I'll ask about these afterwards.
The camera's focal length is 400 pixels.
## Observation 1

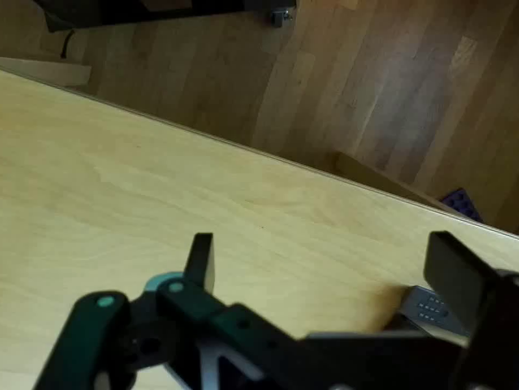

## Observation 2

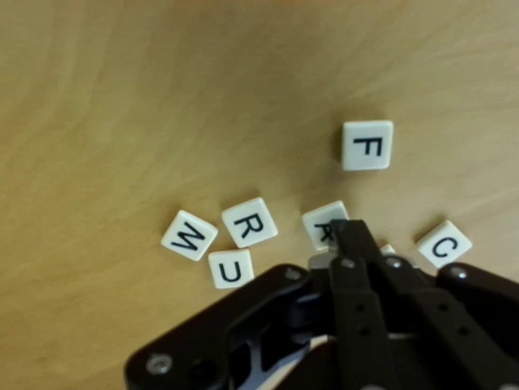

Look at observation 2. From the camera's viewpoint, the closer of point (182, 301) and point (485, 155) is point (485, 155).
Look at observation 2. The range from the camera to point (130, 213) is 0.168 m.
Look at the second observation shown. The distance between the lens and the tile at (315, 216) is 0.168 m.
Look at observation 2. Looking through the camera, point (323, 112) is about 0.147 m away.
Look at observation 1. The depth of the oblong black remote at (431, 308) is 0.551 m.
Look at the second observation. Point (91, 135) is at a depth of 0.152 m.
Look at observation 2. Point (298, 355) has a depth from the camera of 0.120 m.
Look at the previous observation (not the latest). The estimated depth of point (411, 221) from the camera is 0.533 m.
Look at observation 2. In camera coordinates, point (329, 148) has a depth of 0.154 m.
